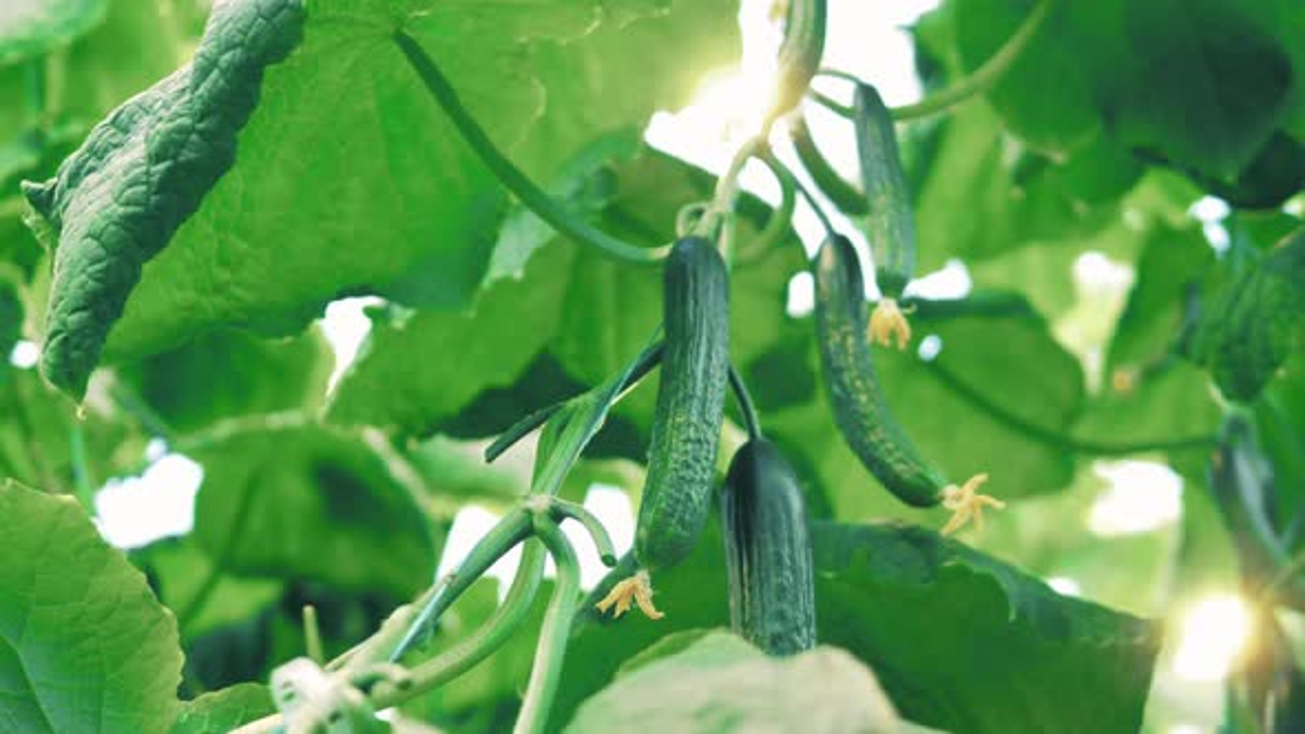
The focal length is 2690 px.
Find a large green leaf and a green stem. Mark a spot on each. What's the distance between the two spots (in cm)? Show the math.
Large green leaf: pixel (560, 306), depth ≈ 111.2 cm
Green stem: pixel (1062, 436), depth ≈ 120.5 cm
Offset in the image plane ≈ 22.9 cm
Depth offset = 120.5 - 111.2 = 9.3 cm
Distance = √(offset in the image plane² + depth offset²) = √(22.9² + 9.3²) = 24.7 cm
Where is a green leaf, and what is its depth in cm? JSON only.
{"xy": [954, 410], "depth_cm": 121.9}
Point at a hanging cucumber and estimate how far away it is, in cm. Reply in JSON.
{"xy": [684, 418], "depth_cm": 81.4}
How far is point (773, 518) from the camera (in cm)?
83.7
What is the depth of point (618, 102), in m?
1.05
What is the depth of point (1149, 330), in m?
1.29
